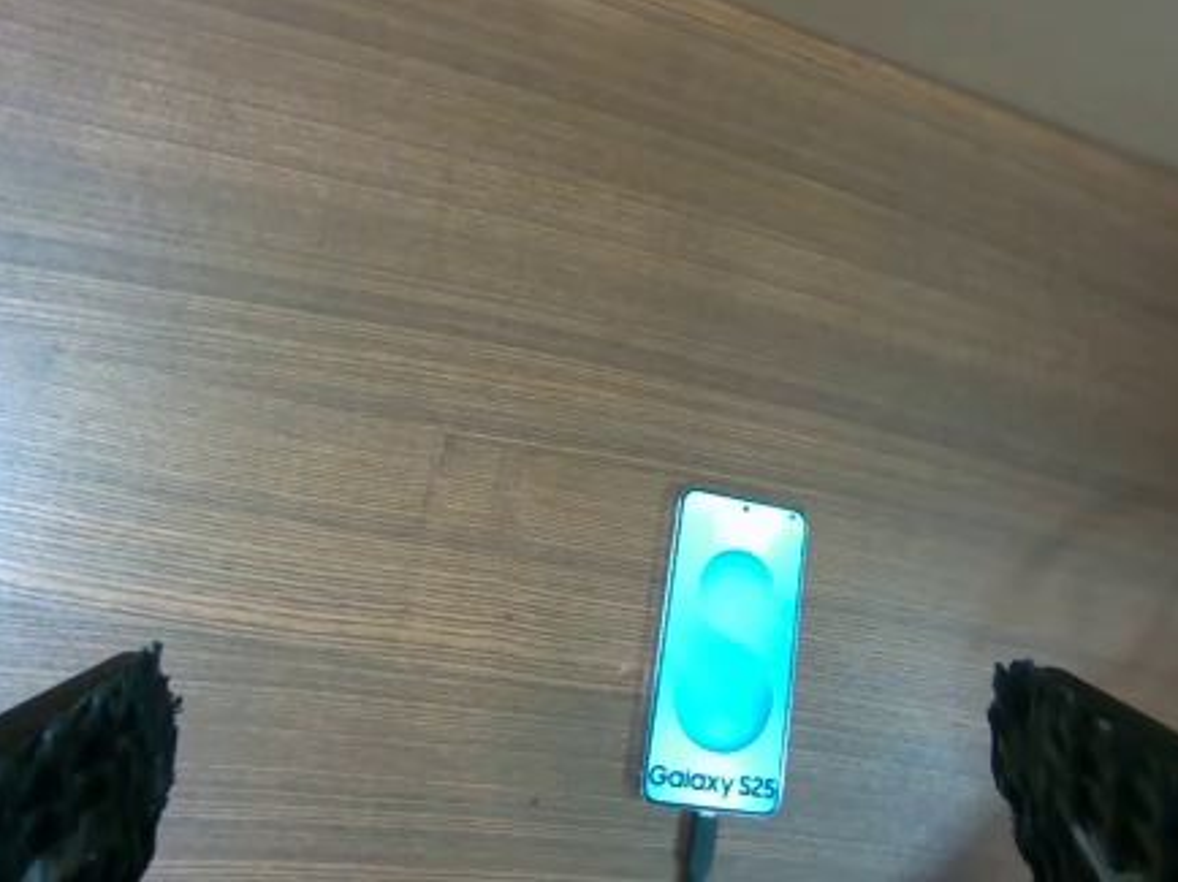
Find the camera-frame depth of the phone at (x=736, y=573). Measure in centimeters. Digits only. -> 43.1
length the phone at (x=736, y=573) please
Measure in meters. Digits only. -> 0.145
